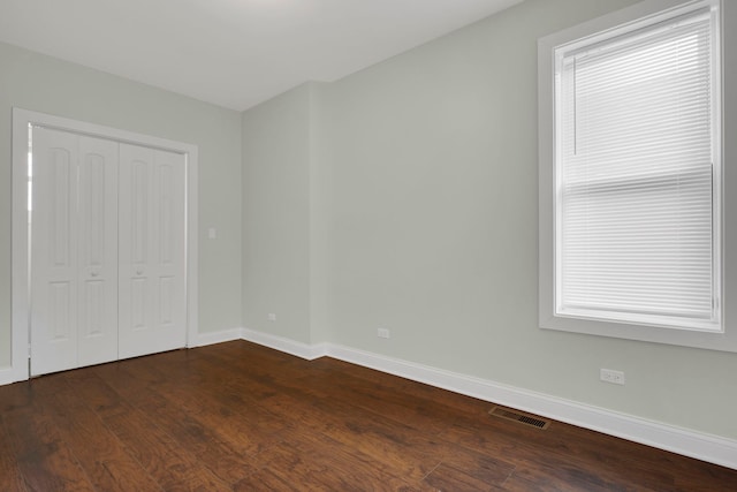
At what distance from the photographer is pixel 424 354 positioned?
3.39 metres

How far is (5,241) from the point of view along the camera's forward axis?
10.9 feet

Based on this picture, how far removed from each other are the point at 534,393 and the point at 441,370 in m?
0.76

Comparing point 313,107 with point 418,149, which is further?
point 313,107

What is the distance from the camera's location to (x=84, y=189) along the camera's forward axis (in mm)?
3801

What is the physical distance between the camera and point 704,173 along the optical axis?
221 centimetres

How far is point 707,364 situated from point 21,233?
5116 millimetres

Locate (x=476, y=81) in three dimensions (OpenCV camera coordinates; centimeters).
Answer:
(84, -129, 305)

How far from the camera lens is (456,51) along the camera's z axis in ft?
10.4

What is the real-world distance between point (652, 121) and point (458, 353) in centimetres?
206

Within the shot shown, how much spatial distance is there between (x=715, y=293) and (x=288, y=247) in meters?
3.59

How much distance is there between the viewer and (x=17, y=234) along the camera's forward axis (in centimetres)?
339

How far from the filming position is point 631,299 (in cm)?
246

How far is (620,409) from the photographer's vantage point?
2.41m

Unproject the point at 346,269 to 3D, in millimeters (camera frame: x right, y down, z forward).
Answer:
(-234, 240, 4066)

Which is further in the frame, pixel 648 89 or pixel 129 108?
pixel 129 108

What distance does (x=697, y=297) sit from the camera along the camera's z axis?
88.0 inches

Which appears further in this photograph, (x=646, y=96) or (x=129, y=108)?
(x=129, y=108)

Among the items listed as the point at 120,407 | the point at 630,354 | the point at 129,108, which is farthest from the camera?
the point at 129,108

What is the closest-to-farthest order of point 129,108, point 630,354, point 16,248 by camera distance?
point 630,354 < point 16,248 < point 129,108

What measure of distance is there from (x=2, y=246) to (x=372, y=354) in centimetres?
335

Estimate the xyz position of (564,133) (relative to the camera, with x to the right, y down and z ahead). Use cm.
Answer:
(135, -78, 269)

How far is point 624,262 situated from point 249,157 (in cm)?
417
